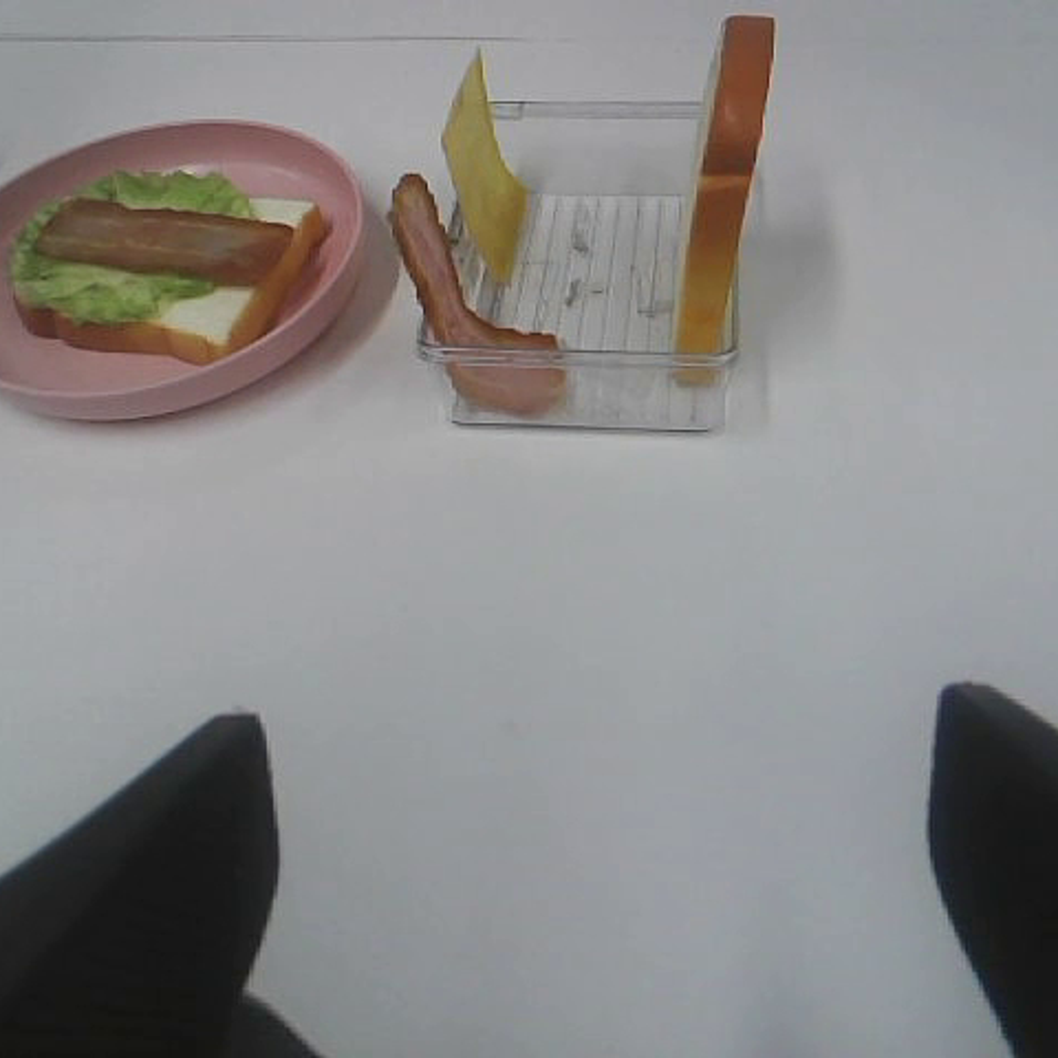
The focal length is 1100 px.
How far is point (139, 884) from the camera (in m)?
0.09
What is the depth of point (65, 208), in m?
0.55
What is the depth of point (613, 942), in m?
0.34
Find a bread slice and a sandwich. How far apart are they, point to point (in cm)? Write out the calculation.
Bread slice: at (739, 82), depth ≈ 42.1 cm
Sandwich: at (179, 265), depth ≈ 51.7 cm
Offset in the image plane ≈ 25.3 cm
Depth offset = 51.7 - 42.1 = 9.6 cm
Straight-line distance = sqrt(offset in the image plane^2 + depth offset^2) = sqrt(25.3^2 + 9.6^2) = 27.1 cm
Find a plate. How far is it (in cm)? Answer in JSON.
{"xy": [62, 380], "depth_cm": 50.6}
